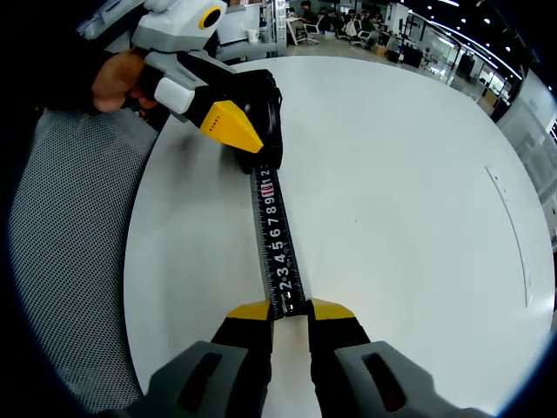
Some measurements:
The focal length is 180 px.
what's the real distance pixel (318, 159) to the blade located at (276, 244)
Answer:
4.1 inches
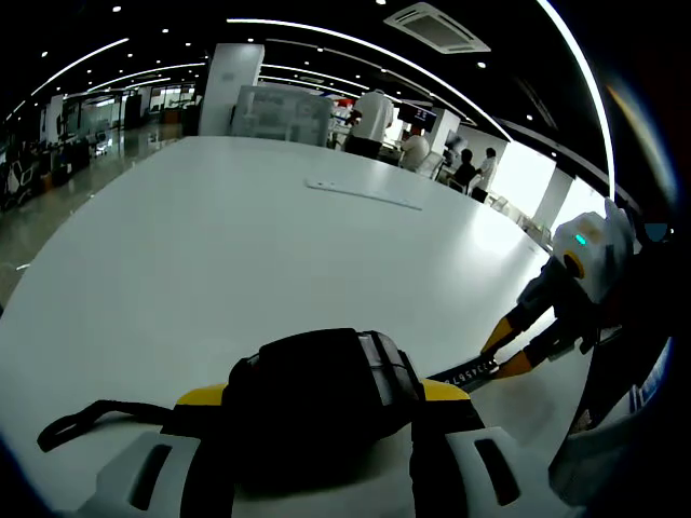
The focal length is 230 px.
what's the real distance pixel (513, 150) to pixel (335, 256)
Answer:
280.4 inches
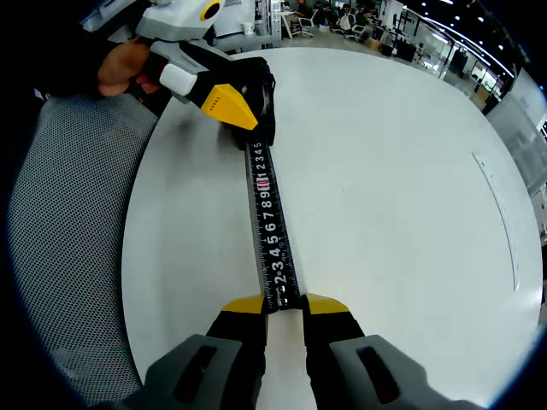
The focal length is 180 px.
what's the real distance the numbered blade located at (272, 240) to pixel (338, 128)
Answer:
6.3 inches
